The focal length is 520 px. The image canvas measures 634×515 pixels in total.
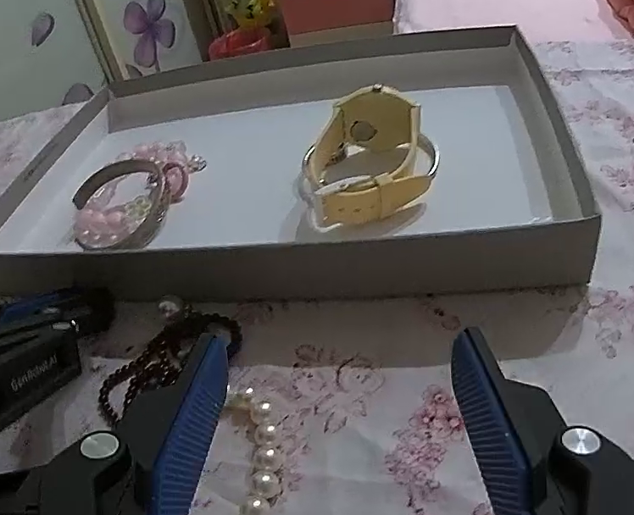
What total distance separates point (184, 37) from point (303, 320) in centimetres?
205.8

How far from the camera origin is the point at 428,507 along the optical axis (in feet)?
0.472

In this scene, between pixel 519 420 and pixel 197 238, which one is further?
pixel 197 238

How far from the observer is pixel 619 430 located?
0.467 ft

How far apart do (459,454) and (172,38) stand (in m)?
2.053

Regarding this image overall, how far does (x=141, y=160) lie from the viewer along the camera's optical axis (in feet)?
0.998

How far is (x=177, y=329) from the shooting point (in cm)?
21.8

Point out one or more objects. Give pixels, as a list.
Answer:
- pearl bracelet (253,505)

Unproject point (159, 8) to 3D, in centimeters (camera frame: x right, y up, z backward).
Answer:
(-61.5, 93.8, -178.2)

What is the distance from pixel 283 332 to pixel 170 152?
168 millimetres

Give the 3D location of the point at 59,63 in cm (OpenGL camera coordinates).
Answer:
(-75.6, 54.6, -131.4)

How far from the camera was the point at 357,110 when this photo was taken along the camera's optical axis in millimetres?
263

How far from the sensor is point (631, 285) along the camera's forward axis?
0.181 metres

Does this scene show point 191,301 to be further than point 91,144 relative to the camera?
No

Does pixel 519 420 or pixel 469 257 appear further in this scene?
pixel 469 257

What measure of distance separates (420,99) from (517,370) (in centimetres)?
20.7

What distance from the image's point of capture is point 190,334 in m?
0.216

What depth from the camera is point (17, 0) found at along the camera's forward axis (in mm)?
1115
